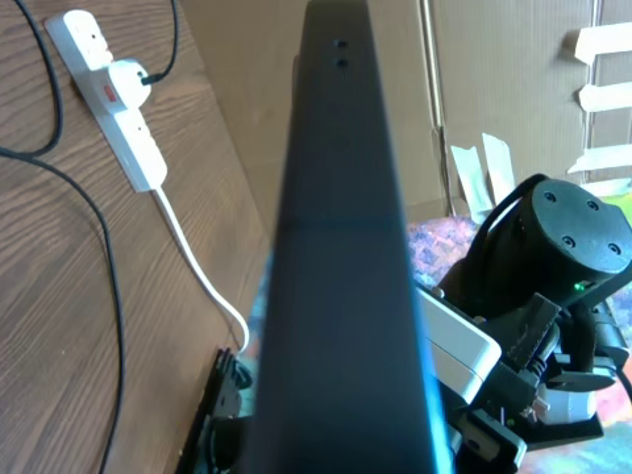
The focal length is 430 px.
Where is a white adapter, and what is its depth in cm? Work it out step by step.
Position in the image: (107, 78)
Opposite edges: (92, 110), (141, 82)
Size in the image = √((141 - 92)² + (110 - 82)²) = 56 px
Physical size ≈ 6.4 cm
Depth = focal length · physical size / size in the image = 430 · 6.4 / 56 = 49.1 cm
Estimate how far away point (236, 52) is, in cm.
81.4
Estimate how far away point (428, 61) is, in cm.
81.4
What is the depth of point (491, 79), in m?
0.83
